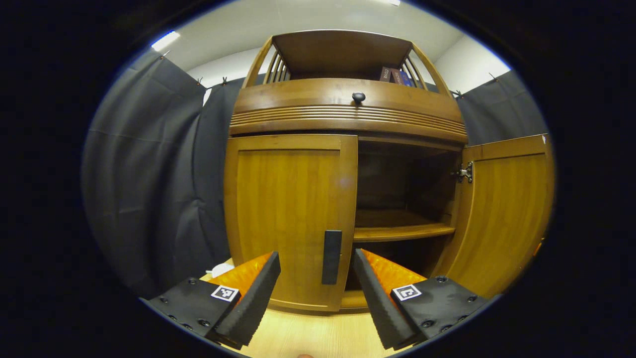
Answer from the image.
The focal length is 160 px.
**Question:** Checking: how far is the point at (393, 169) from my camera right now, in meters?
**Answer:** Close to 0.604 meters.

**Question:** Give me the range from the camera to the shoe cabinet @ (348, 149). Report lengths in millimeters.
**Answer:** Approximately 276 millimeters.

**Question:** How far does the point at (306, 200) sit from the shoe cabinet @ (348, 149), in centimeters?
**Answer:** Around 13.0 centimeters, point to point.

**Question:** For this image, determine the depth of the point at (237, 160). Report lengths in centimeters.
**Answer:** 30.0 centimeters from the camera.

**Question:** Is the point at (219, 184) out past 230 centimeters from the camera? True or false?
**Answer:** false

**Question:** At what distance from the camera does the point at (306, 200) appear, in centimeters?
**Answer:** It's roughly 28.7 centimeters from the lens.

